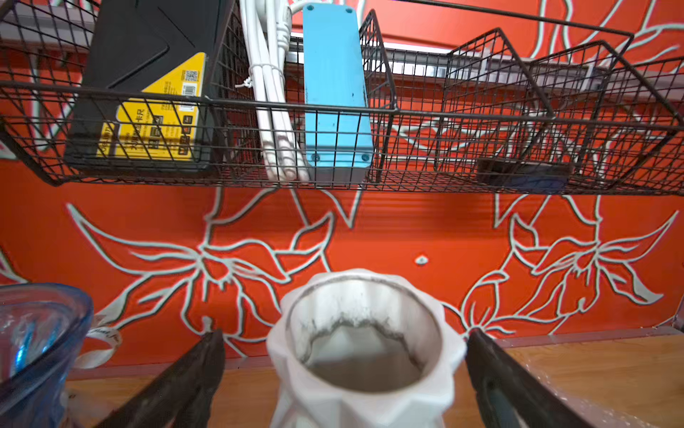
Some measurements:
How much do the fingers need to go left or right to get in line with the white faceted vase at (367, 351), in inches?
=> That's 0.4 in right.
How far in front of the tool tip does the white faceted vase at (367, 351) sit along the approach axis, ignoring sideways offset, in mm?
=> Roughly 11 mm ahead of the tips.
